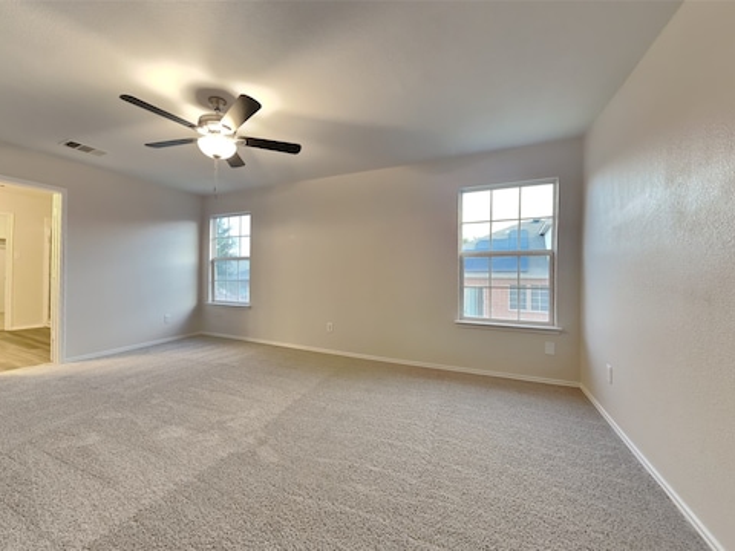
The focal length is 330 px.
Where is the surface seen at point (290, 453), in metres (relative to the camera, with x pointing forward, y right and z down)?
(1.99, -0.51, 1.11)

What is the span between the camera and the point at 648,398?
7.16ft

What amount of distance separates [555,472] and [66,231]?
523cm

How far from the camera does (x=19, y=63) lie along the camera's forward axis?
180 centimetres

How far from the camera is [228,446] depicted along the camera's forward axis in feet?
6.58

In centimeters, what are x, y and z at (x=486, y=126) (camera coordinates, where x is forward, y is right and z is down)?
(315, 102, -135)

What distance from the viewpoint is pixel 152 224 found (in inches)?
179

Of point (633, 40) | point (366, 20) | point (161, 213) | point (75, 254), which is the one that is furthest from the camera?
point (161, 213)

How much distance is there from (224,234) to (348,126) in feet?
11.2

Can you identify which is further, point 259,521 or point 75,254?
point 75,254

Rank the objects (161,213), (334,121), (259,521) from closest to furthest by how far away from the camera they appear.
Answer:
(259,521) → (334,121) → (161,213)

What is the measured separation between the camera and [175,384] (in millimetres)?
2990

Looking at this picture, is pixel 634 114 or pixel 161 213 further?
pixel 161 213

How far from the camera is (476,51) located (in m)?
2.08

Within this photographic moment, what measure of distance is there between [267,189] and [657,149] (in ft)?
14.2

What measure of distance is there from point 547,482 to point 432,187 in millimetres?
3033

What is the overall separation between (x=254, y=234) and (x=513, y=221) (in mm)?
3575

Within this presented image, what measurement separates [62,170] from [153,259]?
5.21 ft

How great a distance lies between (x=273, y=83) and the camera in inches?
88.2

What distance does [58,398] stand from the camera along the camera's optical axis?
8.21 feet

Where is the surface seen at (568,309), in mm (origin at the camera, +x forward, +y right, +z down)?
(3605, 1945, 341)

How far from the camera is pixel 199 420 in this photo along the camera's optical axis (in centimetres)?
232

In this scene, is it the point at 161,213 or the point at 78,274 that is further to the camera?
the point at 161,213
